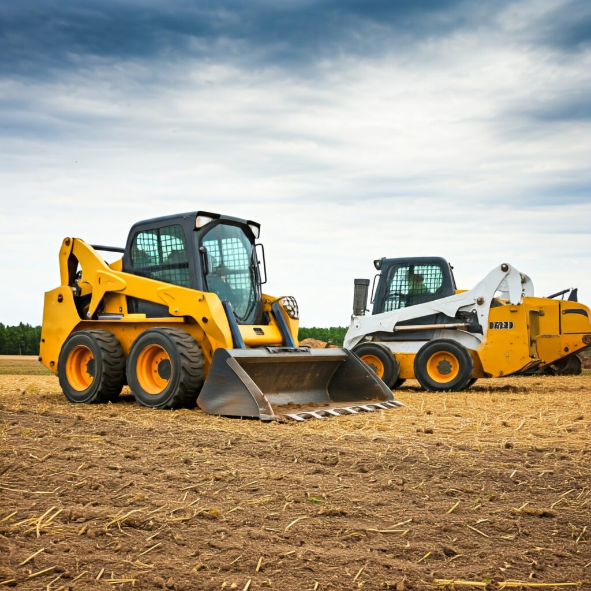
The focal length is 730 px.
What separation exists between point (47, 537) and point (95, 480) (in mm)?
1097

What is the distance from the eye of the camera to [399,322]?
14531mm

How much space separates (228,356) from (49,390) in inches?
229

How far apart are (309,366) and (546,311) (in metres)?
7.23

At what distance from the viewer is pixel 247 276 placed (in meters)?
10.3

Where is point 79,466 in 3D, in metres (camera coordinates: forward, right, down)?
(5.46, -1.61, 1.27)

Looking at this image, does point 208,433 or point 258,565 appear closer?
point 258,565

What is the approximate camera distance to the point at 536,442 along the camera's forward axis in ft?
23.3

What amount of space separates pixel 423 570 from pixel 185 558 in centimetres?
119

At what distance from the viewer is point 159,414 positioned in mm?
8609

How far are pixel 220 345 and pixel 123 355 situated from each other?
1863 mm

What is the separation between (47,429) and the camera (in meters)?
7.05

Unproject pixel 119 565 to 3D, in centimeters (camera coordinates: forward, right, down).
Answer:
(361, -87, 133)

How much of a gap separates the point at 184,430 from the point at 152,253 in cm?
367

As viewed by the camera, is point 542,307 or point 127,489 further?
point 542,307

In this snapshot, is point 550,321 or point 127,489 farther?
point 550,321

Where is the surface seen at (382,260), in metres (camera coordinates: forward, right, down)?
(15.07, 1.78, -0.72)

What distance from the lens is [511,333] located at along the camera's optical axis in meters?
12.9

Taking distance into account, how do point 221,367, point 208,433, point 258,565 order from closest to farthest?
point 258,565 → point 208,433 → point 221,367

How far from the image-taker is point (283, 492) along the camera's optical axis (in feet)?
16.1

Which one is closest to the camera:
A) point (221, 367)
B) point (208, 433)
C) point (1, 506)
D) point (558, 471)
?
point (1, 506)

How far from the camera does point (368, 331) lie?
14.8 metres

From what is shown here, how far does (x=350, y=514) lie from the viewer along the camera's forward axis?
4457mm
